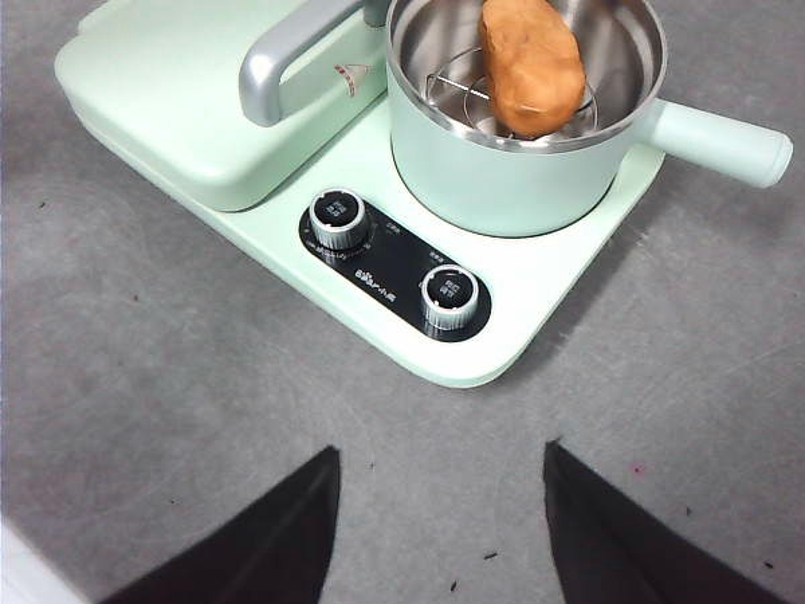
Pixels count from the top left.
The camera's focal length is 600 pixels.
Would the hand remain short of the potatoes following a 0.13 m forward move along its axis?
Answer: Yes.
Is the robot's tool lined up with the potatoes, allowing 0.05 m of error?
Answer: No.
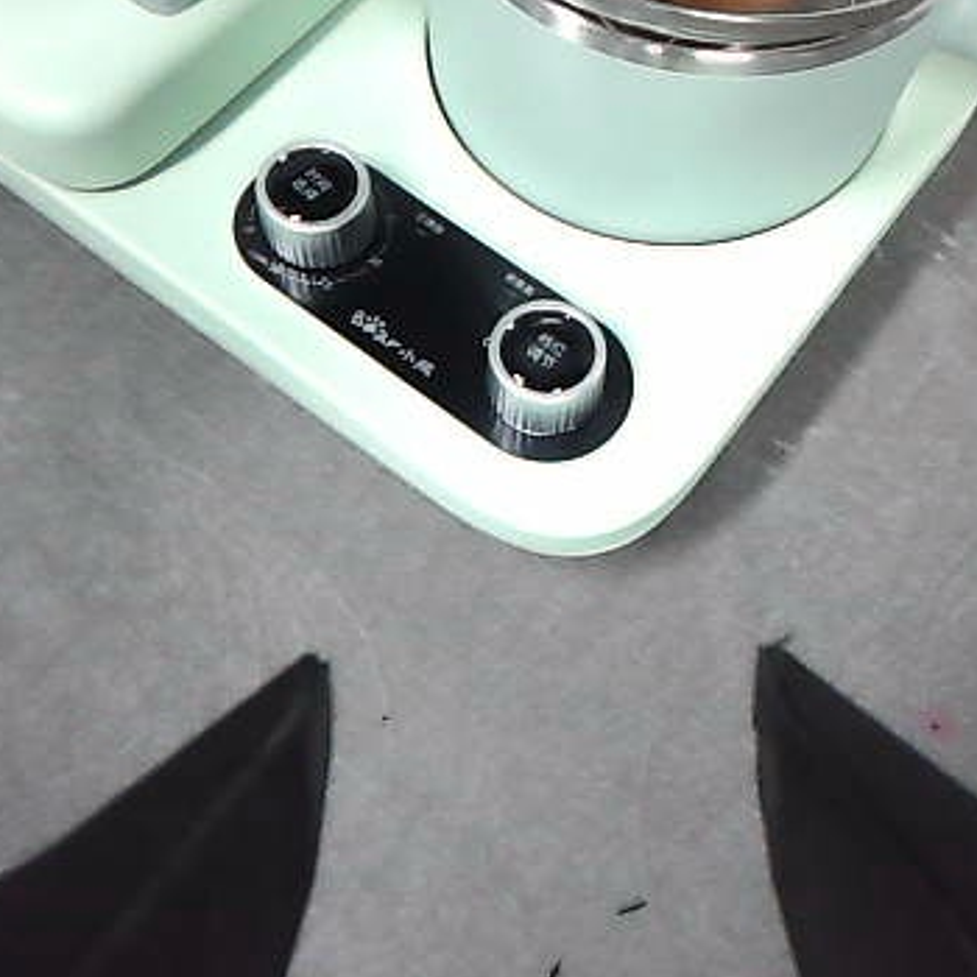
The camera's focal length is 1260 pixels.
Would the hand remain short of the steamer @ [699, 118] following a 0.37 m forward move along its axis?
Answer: No.
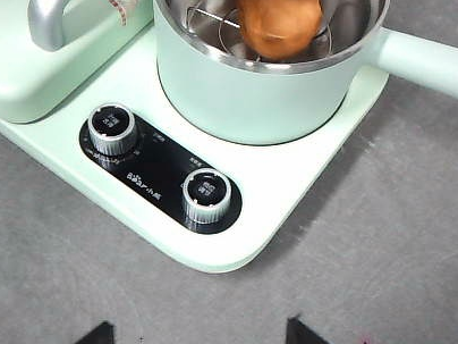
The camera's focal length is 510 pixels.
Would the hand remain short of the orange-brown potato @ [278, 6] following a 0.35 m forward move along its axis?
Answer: No.
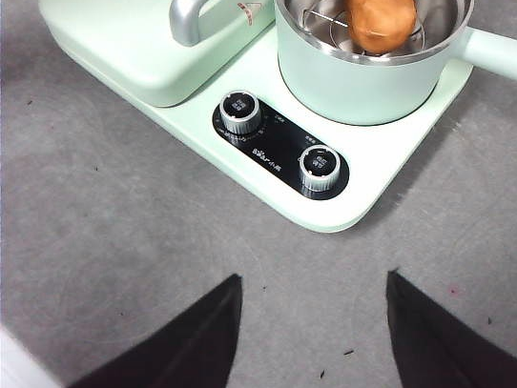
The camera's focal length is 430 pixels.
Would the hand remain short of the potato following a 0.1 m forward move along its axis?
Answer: Yes.
